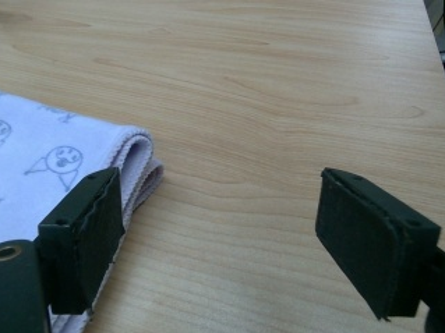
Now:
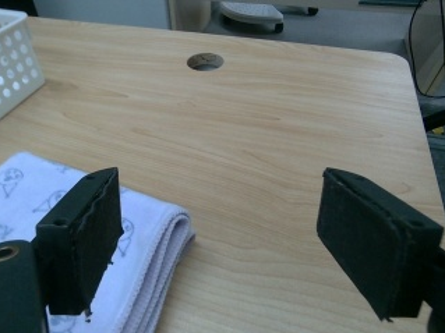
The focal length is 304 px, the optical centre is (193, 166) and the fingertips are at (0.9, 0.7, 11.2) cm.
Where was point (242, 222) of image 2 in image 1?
[221, 154]
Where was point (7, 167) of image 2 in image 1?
out of view
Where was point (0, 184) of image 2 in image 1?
out of view
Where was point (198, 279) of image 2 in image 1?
[167, 220]
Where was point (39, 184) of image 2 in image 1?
out of view
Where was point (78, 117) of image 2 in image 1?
[31, 49]
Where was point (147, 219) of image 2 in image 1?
[98, 145]
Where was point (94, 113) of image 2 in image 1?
[49, 44]
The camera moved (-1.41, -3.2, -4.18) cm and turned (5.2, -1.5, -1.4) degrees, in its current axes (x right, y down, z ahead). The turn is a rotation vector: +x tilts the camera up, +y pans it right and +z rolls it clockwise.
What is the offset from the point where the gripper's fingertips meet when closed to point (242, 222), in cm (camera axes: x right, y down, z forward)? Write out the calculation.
Match in image 1: (221, 154)
Lens distortion: small
Without the rotation = (221, 154) rotated by (-5.2, 1.5, 1.4) degrees = (229, 182)
Disparity in y = 182 - 222 = -40 px
Pixels from centre = 182 - 166 = 16 px
Depth = (focal length × move down - pixels from centre × move ahead) / disparity = (304 × (-3.2) - 16 × (-4.18)) / (-40) = (-972.8 - (-66.88)) / (-40) = -905.92 / (-40) = 22.6 cm
Right of the camera = (x - centre x) × depth / focal length = (242 - 193) × 22.6 / 304 = 3.6 cm
Down from the camera = (y - centre y) × depth / focal length = (222 - 166) × 22.6 / 304 = 4.2 cm
Offset = (right, down, depth) - fingertips = (3.6, 4.2, 22.6) - (0.9, 0.7, 11.2) = (2.7, 3.5, 11.4) cm
Between the fingers? no
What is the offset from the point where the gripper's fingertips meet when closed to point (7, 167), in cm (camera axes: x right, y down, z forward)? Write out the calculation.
Match in image 1: out of view, so can't triangulate
Depth ≈ 24.0 cm
Right of the camera = (x - centre x) × depth / focal length = (7 - 193) × 24.0 / 304 = -14.7 cm
Down from the camera = (y - centre y) × depth / focal length = (167 - 166) × 24.0 / 304 = 0.1 cm
Offset = (right, down, depth) - fingertips = (-14.7, 0.1, 24.0) - (0.9, 0.7, 11.2) = (-15.6, -0.6, 12.8) cm
Between the fingers? no
